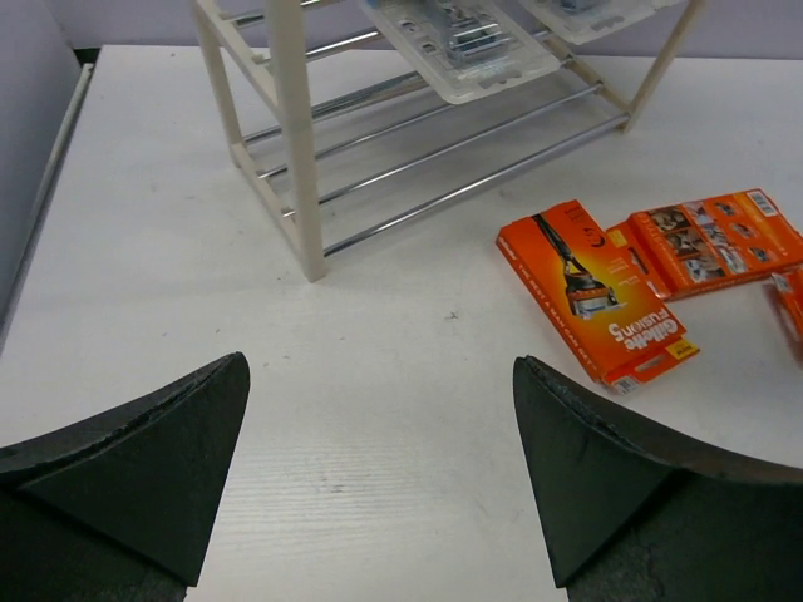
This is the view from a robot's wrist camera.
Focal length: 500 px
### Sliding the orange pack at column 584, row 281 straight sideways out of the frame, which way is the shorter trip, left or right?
right

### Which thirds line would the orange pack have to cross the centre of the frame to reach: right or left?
left

